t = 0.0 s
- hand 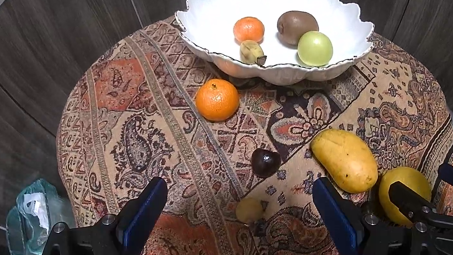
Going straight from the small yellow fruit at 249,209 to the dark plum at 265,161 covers 4.5 centimeters.
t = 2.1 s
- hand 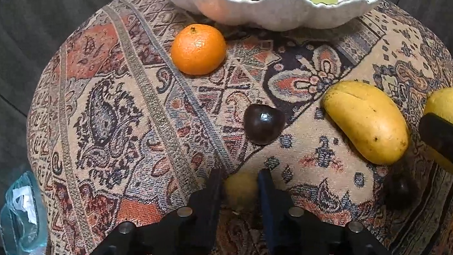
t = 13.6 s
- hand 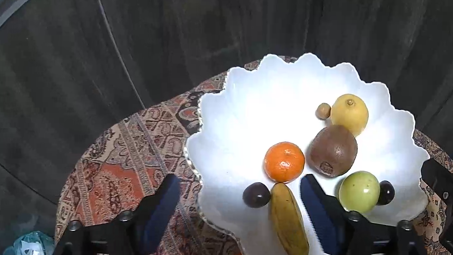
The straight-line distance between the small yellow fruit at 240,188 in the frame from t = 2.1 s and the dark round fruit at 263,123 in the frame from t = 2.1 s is 4.3 centimeters.
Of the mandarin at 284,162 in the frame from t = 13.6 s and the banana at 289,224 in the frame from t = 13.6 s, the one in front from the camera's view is the banana.
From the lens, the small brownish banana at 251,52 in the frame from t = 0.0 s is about 19.4 centimeters away.
